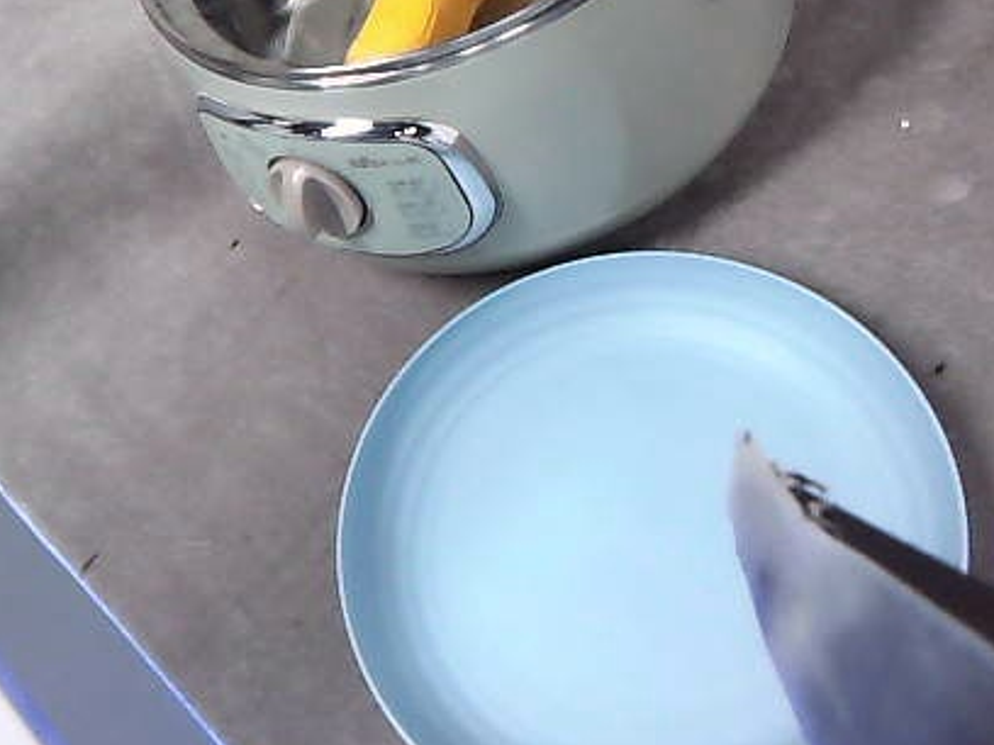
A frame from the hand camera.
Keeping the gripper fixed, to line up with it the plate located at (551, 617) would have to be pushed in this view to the left.
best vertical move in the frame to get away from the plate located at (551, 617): up
